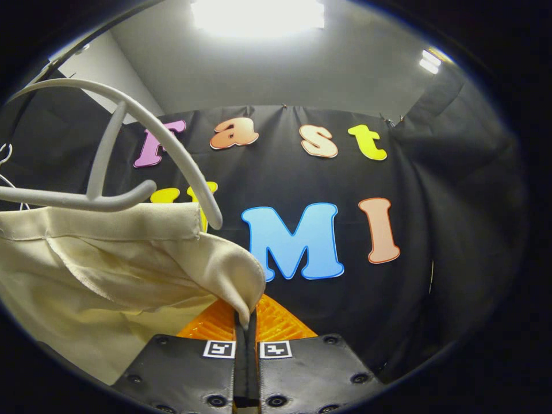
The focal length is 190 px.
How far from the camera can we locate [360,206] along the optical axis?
692mm

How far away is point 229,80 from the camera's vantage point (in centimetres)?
166.6

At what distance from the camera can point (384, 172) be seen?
77.5 cm

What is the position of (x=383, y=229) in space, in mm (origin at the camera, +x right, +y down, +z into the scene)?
(448, 97, 661)

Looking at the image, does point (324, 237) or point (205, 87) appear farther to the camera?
point (205, 87)

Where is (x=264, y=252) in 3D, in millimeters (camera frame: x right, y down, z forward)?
(-36, 171, 597)

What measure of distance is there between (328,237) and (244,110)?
2.806ft

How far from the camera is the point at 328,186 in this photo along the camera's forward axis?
71.8 centimetres

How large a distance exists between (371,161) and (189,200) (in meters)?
0.84

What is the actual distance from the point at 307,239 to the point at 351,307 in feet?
1.12

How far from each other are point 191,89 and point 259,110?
164.5cm

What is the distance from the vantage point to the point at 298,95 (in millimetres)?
1993

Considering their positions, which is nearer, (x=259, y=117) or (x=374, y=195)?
(x=374, y=195)

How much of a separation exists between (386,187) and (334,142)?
344 mm

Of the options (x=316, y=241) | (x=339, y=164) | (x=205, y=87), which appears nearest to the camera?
(x=316, y=241)

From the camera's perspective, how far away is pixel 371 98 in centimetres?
187.6

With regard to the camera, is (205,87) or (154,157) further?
(205,87)

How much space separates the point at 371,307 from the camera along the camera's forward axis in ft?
1.77

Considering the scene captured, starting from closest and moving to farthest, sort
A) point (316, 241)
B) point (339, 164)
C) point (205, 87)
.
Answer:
point (316, 241) → point (339, 164) → point (205, 87)

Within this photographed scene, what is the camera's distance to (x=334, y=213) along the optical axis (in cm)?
67.0

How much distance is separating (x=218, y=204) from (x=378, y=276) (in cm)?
69.1

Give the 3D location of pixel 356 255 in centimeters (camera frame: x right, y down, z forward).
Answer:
(30.3, 19.6, 61.2)

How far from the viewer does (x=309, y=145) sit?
0.80 m
